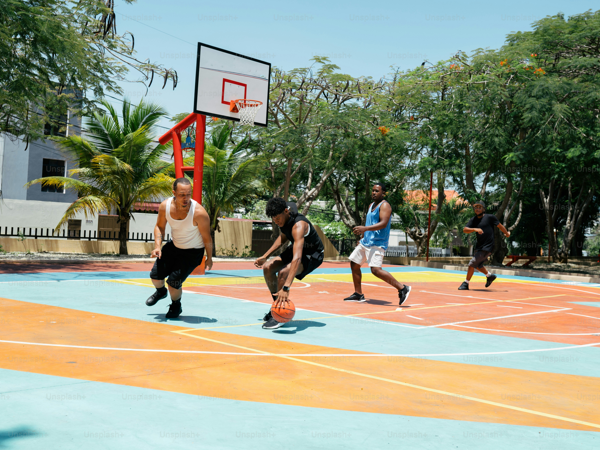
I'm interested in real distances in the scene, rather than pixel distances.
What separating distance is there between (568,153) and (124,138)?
48.5 feet

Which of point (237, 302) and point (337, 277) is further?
point (337, 277)

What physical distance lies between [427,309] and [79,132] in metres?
34.6

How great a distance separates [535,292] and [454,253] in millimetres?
25708

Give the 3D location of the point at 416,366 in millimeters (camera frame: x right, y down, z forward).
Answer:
(1064, 1289, 5655)

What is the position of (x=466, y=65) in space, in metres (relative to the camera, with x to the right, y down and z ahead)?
(6.32, -6.04, 23.39)

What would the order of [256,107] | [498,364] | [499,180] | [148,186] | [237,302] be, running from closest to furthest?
[498,364]
[237,302]
[256,107]
[148,186]
[499,180]

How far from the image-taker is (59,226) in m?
21.4

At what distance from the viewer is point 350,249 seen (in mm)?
30663

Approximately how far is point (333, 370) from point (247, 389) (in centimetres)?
102

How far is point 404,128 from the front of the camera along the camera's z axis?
2533 cm

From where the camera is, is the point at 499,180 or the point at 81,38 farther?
the point at 499,180

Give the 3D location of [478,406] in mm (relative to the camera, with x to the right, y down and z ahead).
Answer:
(1273, 1297, 4423)

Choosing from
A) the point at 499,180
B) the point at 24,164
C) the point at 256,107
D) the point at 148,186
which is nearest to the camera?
the point at 256,107

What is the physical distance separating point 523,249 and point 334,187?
1635 cm

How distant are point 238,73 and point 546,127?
10.5 m

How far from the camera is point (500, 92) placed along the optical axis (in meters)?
21.2

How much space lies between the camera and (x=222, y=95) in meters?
14.7

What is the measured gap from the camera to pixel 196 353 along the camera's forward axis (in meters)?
5.73

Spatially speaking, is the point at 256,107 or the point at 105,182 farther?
the point at 105,182

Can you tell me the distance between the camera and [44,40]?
1379cm

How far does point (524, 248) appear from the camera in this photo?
39.3 metres

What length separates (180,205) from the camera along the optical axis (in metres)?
7.03
